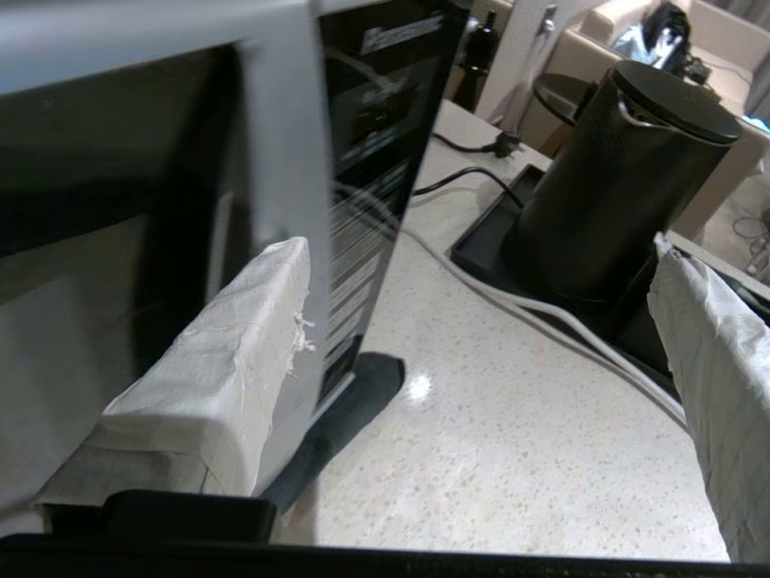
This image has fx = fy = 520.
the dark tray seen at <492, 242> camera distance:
53.7 centimeters.
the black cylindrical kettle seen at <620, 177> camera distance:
42.4 centimeters.
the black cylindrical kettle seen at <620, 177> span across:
11.5 centimeters.
